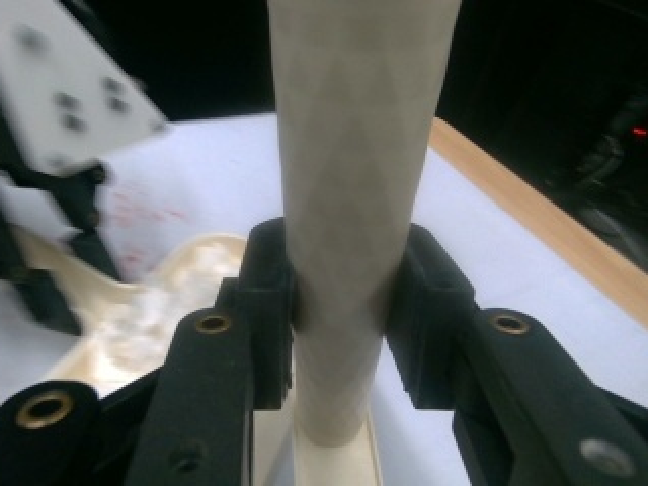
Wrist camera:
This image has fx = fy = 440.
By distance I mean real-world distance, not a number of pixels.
The spot at pixel x=351, y=158 and the spot at pixel x=480, y=122 sit about 143 cm from each other.
Looking through the camera, the spot at pixel x=128, y=436 is about 6 cm away.
The distance between the lens and the spot at pixel x=511, y=73 is 125 cm.
The range from the camera to the spot at pixel x=351, y=158 is 7 cm.
From the lens, the spot at pixel x=482, y=262 is about 34 cm away.
Going straight from the spot at pixel x=511, y=73 to the spot at pixel x=320, y=399 covers 135 cm.
Between the spot at pixel x=128, y=436 and the spot at pixel x=482, y=262, the distance is 32 cm.
Between the spot at pixel x=480, y=122 and the spot at pixel x=320, y=399, the one that comes first in depth is the spot at pixel x=320, y=399.
